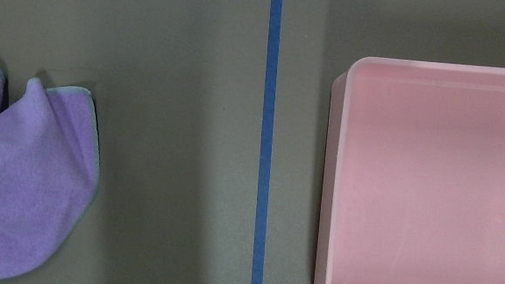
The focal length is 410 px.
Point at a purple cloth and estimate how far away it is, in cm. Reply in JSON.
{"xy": [32, 159], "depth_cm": 31.8}
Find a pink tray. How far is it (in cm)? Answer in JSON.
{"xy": [422, 218], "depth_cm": 35.3}
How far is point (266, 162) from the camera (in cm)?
36.0
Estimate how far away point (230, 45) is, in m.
0.357
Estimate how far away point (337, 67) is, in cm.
35.4
